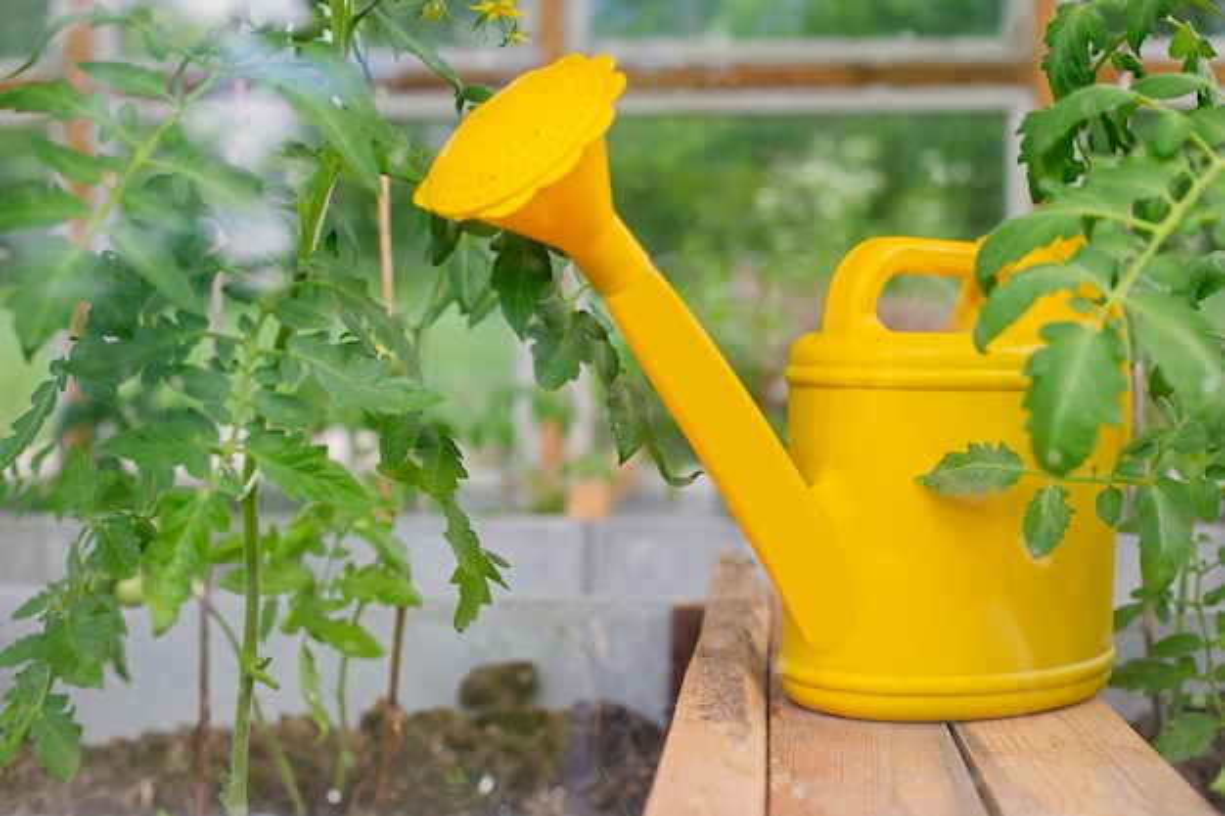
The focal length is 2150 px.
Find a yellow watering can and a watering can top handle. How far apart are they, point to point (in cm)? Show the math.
Yellow watering can: at (848, 437), depth ≈ 124.2 cm
Watering can top handle: at (881, 271), depth ≈ 125.3 cm
Difference across the image ≈ 9.9 cm
Depth difference = 125.3 - 124.2 = 1.1 cm
Distance = sqrt(difference across the image^2 + depth difference^2) = sqrt(9.9^2 + 1.1^2) = 10.0 cm
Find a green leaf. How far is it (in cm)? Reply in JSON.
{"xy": [1073, 392], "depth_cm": 96.1}
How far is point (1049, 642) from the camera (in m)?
1.241
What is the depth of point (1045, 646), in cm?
123.9
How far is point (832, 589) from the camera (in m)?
1.235
